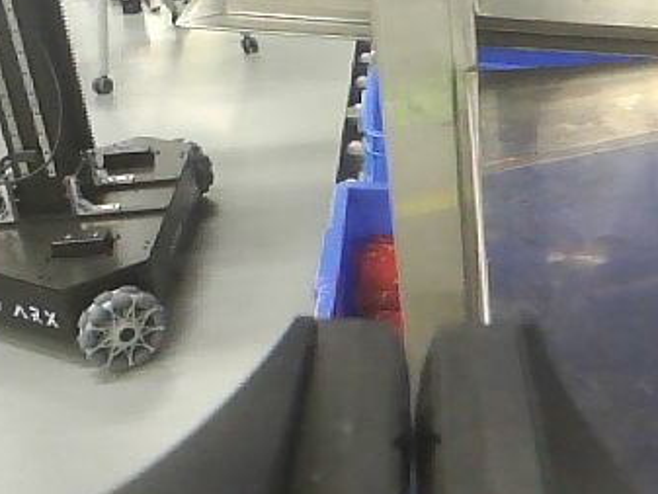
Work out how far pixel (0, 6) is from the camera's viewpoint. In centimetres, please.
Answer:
141.6 cm
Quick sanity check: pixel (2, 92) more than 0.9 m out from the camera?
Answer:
yes
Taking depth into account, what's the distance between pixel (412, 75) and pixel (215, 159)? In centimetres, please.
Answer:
190.5 cm
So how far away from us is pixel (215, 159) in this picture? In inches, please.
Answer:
95.8 in
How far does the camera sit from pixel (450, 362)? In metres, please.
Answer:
0.100 m
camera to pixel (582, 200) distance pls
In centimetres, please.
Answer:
44.6 cm
